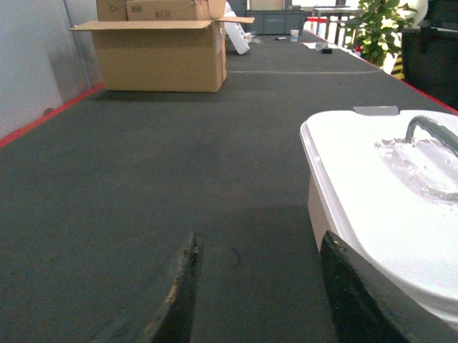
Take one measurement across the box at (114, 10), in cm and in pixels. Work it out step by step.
Physical span ≈ 10.6 cm
Edges: (97, 10), (126, 10)
Span in the image = 126 - 97 = 29 px
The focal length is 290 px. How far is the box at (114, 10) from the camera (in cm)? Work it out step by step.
Distance = focal length * physical span / span in the image = 290 * 10.6 / 29 = 106.0 cm
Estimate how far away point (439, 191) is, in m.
0.262
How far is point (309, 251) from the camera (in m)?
0.418
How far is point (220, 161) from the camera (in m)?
0.658
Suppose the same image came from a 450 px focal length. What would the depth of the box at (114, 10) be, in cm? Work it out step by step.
Distance = focal length * physical span / span in the image = 450 * 10.6 / 29 = 164.5 cm
